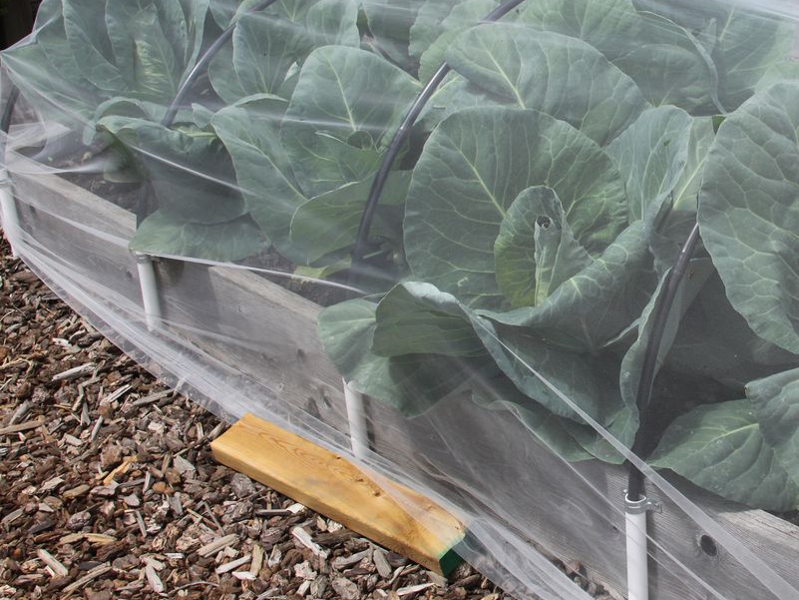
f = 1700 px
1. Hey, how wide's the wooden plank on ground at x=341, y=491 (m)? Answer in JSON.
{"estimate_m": 0.079}
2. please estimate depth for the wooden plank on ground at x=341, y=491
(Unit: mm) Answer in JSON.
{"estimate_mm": 2385}
